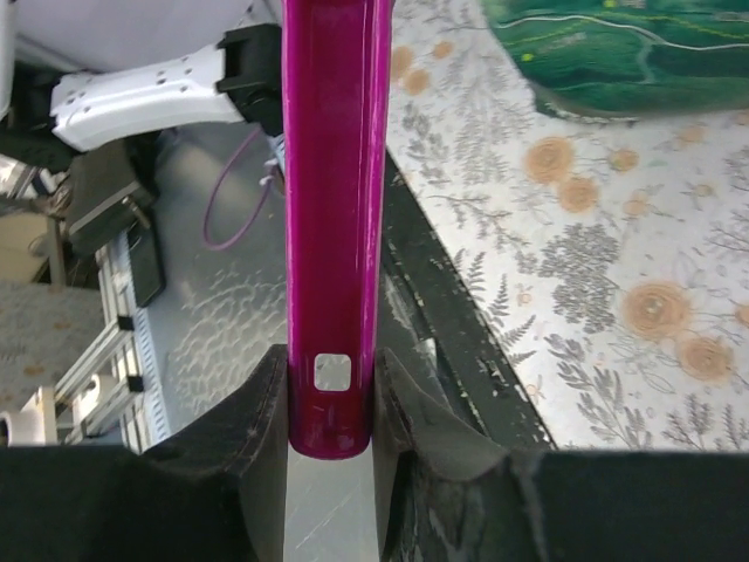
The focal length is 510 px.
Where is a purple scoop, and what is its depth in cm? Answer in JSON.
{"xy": [337, 29], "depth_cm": 10.3}
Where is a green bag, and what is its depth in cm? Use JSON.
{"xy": [623, 59], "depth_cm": 29.3}
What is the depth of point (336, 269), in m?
0.116
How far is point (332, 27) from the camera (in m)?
0.103
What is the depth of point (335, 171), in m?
0.111
